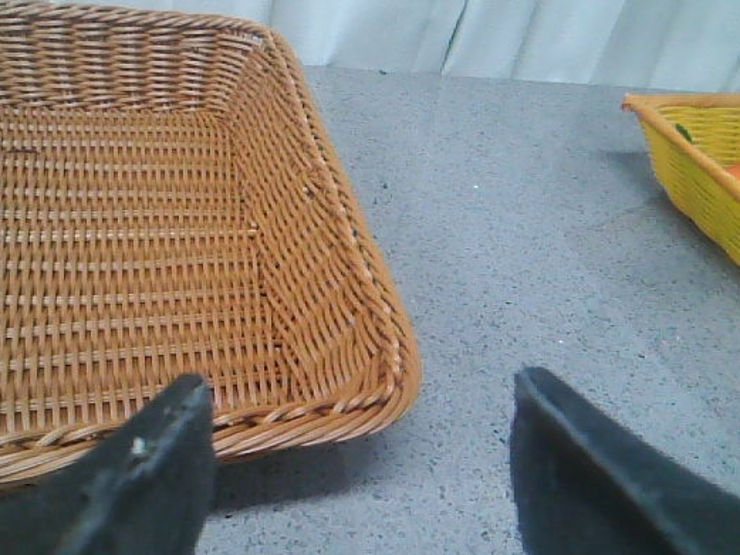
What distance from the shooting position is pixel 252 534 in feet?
0.883

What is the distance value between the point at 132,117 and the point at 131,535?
0.411m

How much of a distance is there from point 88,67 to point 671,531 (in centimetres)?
44.6

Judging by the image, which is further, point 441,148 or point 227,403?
point 441,148

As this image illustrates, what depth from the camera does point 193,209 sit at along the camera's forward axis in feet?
1.272

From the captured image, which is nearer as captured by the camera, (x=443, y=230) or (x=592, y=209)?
(x=443, y=230)

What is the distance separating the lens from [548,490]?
98mm

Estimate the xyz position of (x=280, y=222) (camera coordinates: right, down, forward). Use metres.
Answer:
(-0.047, -0.029, 0.362)

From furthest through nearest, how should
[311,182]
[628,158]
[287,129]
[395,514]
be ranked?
[628,158] > [287,129] > [311,182] > [395,514]

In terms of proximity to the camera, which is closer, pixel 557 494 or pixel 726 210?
pixel 557 494

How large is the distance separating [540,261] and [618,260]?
58 mm

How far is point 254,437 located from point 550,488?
0.143m

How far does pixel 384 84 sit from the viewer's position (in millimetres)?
598

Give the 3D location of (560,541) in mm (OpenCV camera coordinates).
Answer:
(25, 35, 95)

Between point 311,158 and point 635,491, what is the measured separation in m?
0.303

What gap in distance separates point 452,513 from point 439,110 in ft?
1.227

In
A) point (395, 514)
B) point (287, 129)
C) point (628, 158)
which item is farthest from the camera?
point (628, 158)

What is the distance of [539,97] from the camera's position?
646 mm

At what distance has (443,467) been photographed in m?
0.311

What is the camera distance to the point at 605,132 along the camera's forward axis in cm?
61.6

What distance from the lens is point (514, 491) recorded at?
114 mm

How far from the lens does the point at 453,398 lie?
342 millimetres

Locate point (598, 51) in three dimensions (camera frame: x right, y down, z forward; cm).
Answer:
(22.0, -21.8, 67.5)
